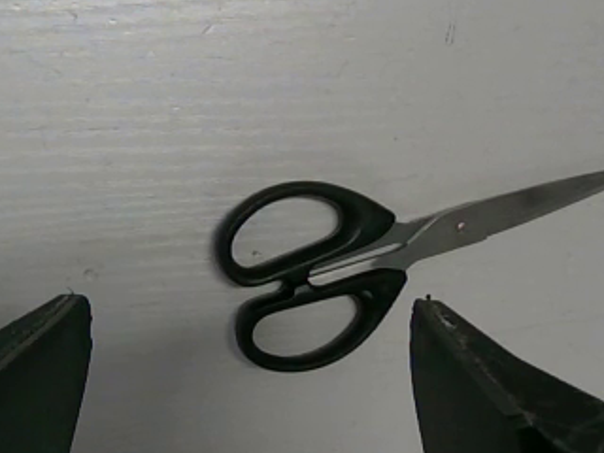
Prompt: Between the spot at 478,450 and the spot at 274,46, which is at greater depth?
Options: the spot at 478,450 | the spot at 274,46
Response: the spot at 274,46

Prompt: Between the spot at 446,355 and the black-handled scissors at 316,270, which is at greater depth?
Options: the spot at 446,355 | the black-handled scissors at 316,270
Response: the black-handled scissors at 316,270

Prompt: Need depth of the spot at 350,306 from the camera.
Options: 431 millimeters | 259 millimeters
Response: 259 millimeters

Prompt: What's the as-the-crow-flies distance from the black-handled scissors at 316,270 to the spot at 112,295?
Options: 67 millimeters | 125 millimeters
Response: 67 millimeters

